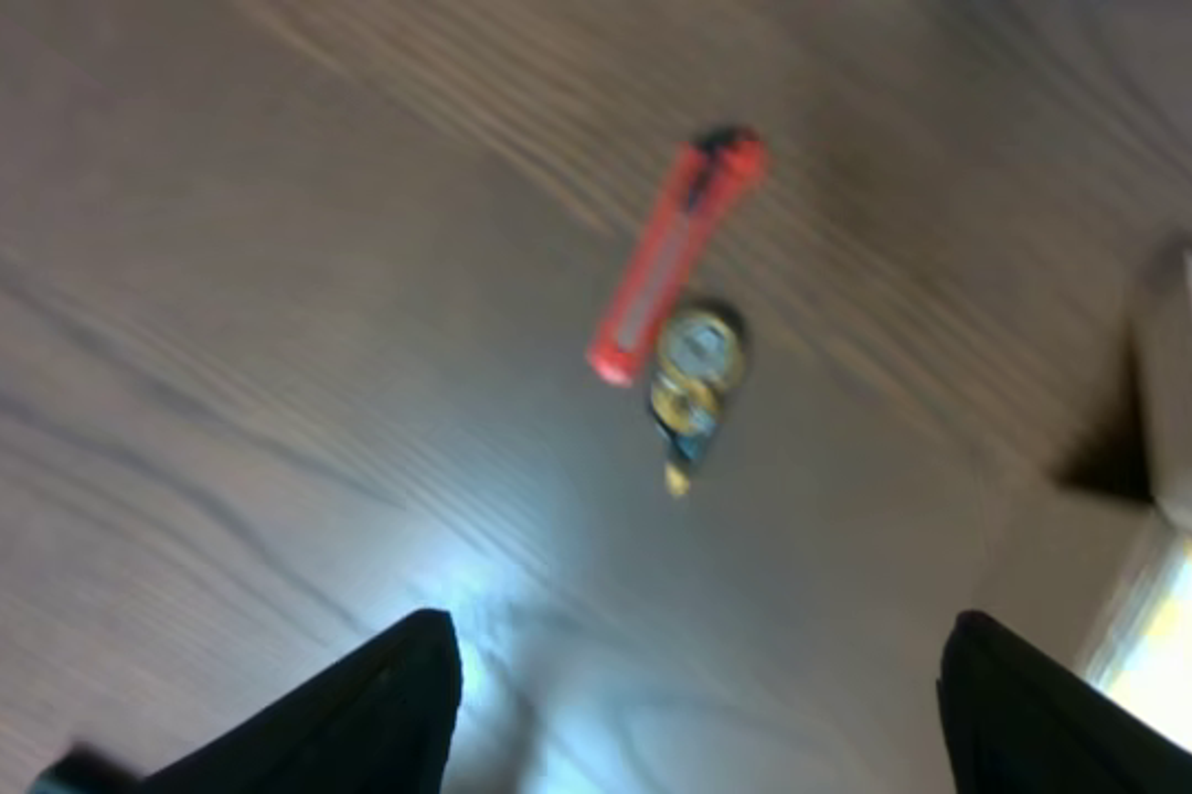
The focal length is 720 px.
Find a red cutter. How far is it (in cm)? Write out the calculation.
Pixel: (720, 164)
Edges: (592, 366), (743, 128)
Size in the image = √((743 - 592)² + (366 - 128)²) = 282 px
True size ≈ 15.1 cm
Depth = focal length · true size / size in the image = 720 · 15.1 / 282 = 38.6 cm
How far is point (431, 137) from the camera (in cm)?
38.3
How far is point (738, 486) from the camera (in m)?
0.39
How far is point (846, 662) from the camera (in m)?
0.40
